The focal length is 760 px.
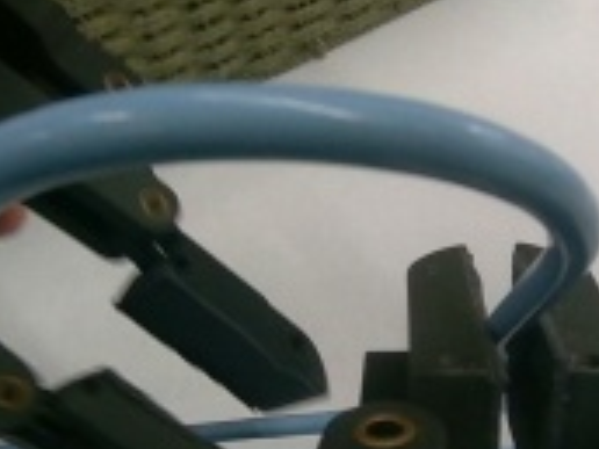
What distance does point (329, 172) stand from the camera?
0.324 metres

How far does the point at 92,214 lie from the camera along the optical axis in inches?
5.62

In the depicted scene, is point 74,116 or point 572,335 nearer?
point 74,116

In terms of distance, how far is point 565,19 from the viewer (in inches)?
14.77

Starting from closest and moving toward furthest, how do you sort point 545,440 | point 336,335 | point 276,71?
point 545,440
point 336,335
point 276,71

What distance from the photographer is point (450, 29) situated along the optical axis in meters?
0.380

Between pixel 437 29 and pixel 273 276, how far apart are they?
0.167 meters

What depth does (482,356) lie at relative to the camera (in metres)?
0.079

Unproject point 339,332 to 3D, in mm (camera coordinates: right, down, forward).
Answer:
(15, 39, 272)

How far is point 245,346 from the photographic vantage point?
0.145 metres

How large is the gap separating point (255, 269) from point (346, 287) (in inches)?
1.41

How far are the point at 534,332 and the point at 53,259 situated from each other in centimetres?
25.6

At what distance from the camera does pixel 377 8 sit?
380 millimetres

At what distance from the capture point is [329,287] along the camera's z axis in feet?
0.936

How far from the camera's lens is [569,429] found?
2.88 inches

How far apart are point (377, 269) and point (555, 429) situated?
21.3cm

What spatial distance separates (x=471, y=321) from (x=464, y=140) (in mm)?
40

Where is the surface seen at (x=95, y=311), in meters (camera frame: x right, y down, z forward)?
(-0.073, 0.033, 0.292)

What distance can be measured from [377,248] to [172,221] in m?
0.158

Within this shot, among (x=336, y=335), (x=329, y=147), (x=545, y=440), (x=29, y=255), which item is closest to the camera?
(x=329, y=147)

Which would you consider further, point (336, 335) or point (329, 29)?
point (329, 29)

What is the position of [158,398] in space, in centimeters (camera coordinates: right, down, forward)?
(-4.7, 6.0, 26.5)
